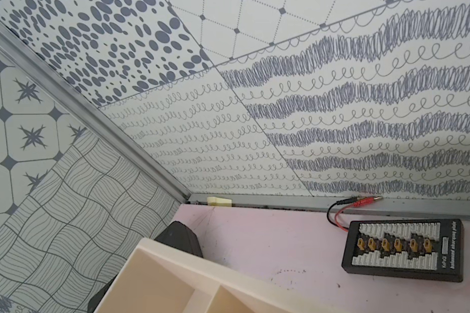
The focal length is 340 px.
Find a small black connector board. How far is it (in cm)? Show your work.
Pixel: (400, 247)
Endpoints: (345, 248), (462, 250)
Size in the image = √((462 - 345)² + (250 - 248)²) = 117 px
Actual size ≈ 14.0 cm
Distance = focal length × actual size / size in the image = 340 × 14.0 / 117 = 40.7 cm
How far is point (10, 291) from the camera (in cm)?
59.8
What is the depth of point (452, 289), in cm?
37.5
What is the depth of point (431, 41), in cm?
29.9
